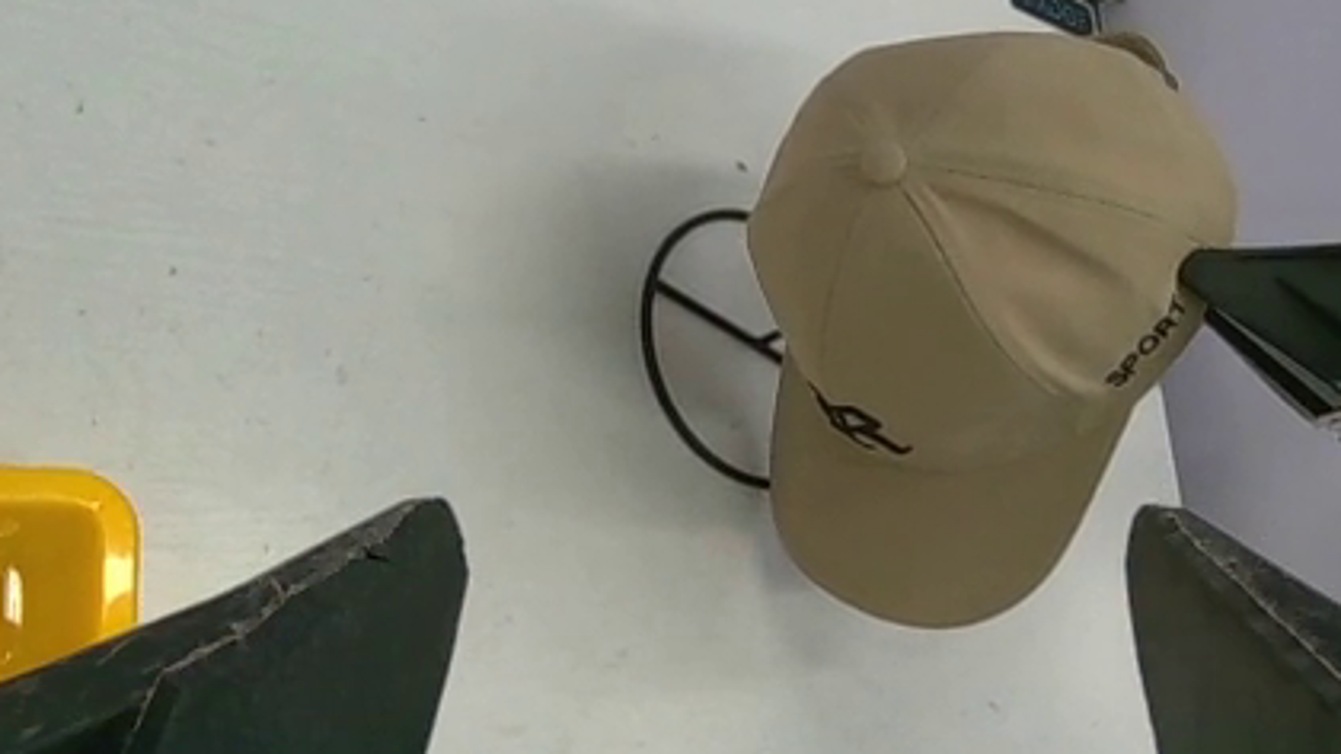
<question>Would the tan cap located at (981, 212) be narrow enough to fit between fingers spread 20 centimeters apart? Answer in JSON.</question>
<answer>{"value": true}</answer>
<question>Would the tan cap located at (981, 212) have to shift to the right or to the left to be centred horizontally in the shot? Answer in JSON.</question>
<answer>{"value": "left"}</answer>
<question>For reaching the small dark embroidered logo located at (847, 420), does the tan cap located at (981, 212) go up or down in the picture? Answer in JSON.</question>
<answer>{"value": "down"}</answer>
